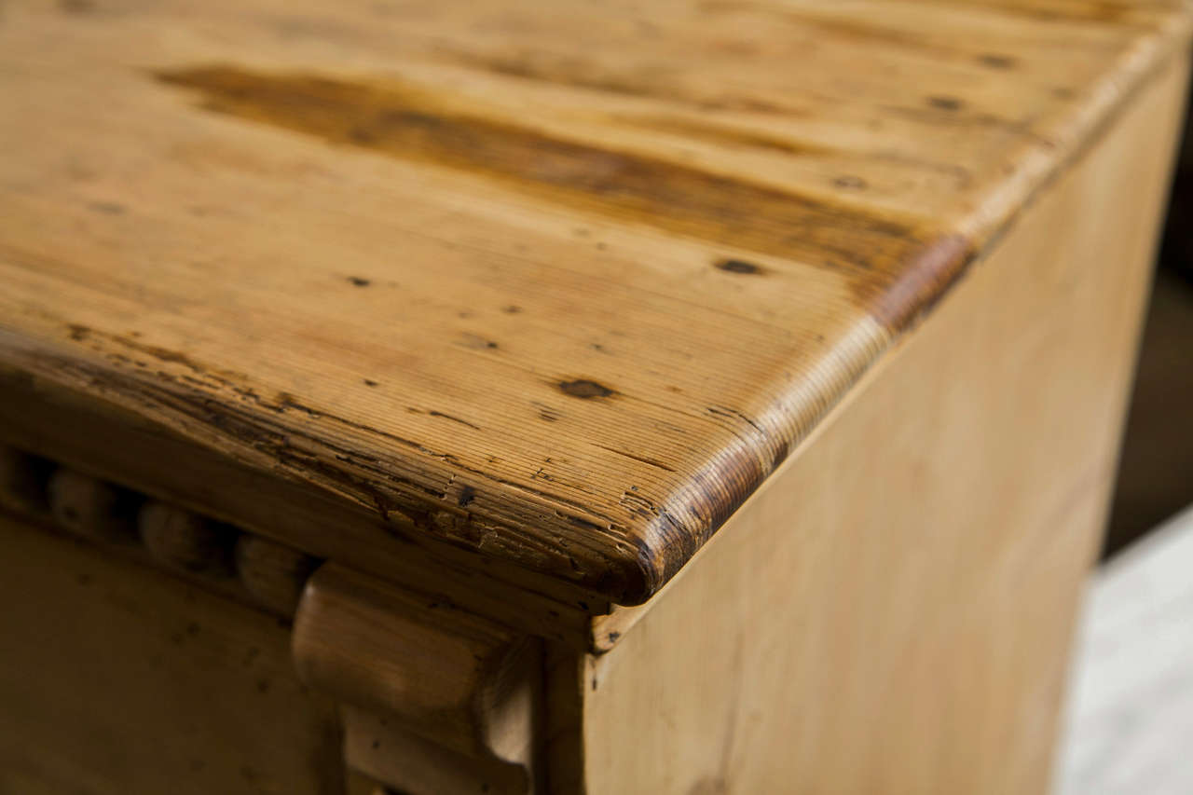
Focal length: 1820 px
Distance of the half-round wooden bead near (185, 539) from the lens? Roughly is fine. roughly 40 centimetres
